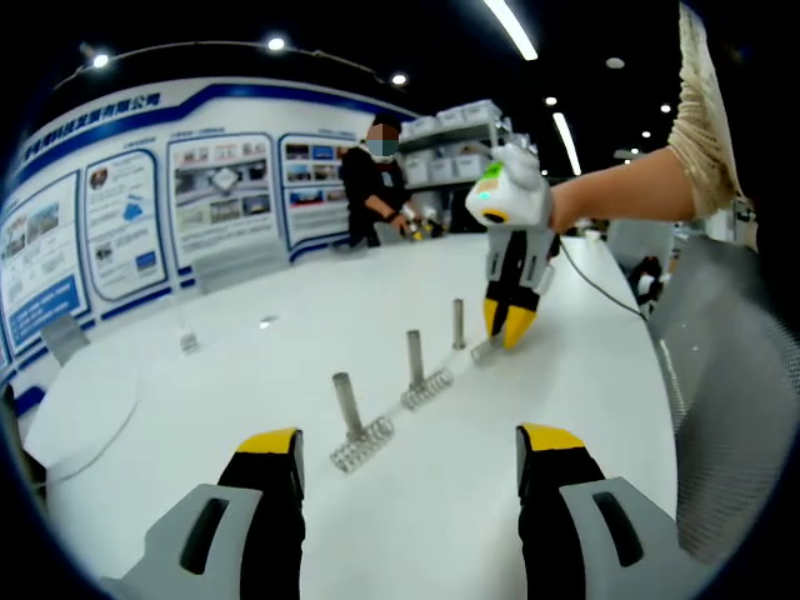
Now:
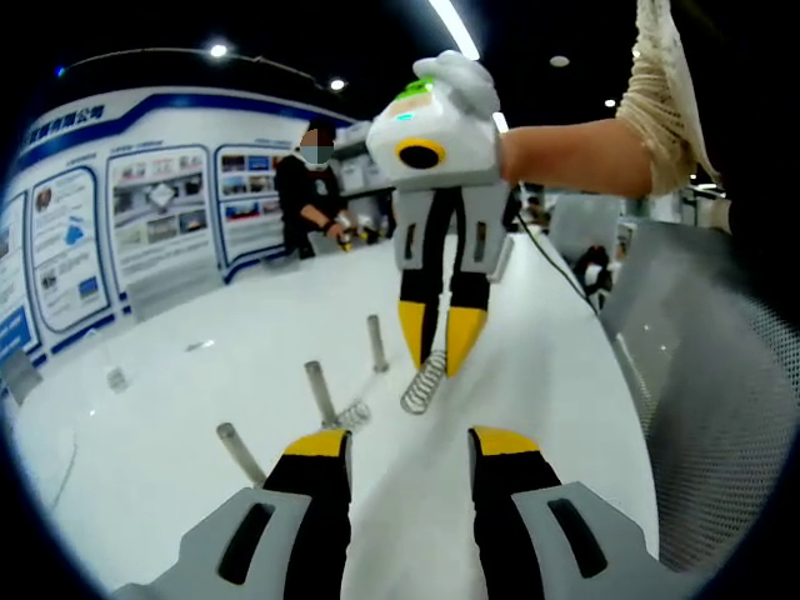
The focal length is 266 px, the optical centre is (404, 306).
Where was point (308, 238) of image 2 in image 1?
[374, 227]
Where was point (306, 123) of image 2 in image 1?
[371, 116]
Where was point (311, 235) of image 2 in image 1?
[377, 225]
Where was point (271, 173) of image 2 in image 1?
[336, 162]
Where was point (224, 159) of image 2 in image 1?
[288, 147]
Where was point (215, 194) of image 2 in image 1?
[279, 180]
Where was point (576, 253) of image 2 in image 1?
[632, 262]
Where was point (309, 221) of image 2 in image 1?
[373, 211]
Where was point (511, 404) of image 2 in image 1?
[567, 384]
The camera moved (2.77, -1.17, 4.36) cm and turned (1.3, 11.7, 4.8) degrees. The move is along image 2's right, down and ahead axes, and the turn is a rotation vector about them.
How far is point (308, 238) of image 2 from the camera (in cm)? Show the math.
Match in image 1: (374, 227)
Lens distortion: too large to triangulate
Depth by eye ≈ 140.2 cm
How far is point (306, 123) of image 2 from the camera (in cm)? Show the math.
Match in image 1: (371, 116)
Lens distortion: too large to triangulate
Depth by eye ≈ 228.5 cm
